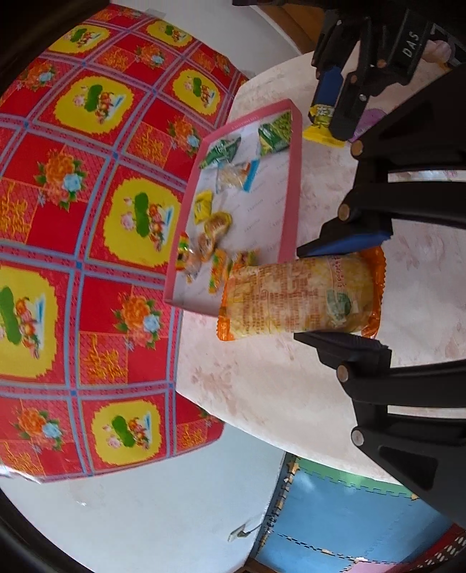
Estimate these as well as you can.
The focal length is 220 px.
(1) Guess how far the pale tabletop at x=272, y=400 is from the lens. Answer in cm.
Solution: Close to 19.0cm.
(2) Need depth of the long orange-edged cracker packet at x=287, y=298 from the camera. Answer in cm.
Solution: 11.1cm from the camera.
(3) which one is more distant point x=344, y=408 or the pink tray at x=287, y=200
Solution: The pink tray at x=287, y=200 is deeper.
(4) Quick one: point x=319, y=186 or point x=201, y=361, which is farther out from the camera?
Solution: That would be point x=201, y=361.
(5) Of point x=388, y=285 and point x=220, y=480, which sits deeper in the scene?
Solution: It would be point x=220, y=480.
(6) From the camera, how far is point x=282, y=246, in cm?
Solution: 17.6cm or so.
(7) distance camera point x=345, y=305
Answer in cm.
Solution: It's about 9.6cm away.
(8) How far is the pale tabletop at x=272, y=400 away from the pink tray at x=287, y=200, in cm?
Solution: Best guess: 18.4cm.
